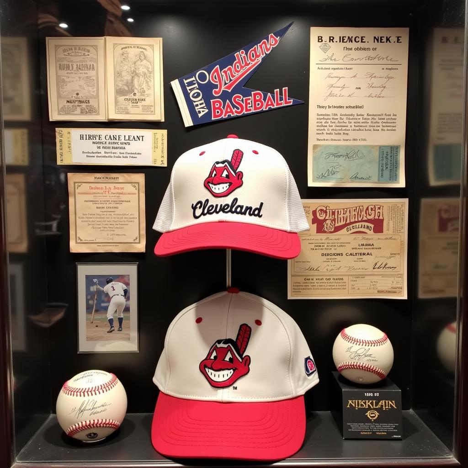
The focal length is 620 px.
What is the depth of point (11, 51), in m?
0.654
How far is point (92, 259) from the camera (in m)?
0.735
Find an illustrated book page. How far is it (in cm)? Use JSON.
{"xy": [76, 78], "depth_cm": 71.5}
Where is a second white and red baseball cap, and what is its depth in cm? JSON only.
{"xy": [232, 381], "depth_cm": 66.7}
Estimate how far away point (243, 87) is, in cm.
72.1
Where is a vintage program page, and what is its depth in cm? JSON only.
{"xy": [358, 107], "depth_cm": 72.2}
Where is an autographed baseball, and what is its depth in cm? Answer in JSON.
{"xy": [92, 406], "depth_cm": 65.4}
